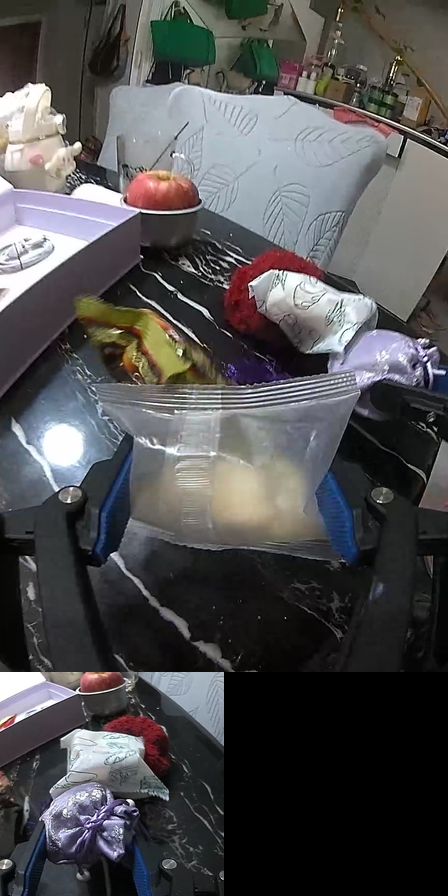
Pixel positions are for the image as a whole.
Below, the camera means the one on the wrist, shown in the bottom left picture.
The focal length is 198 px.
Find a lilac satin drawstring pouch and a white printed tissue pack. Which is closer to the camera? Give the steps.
Lilac satin drawstring pouch: at (88, 824), depth ≈ 9.8 cm
White printed tissue pack: at (111, 763), depth ≈ 13.5 cm
Depths: 9.8 < 13.5
Answer: lilac satin drawstring pouch
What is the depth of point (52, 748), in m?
0.317
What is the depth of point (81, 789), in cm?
11.4
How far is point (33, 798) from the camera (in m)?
0.240
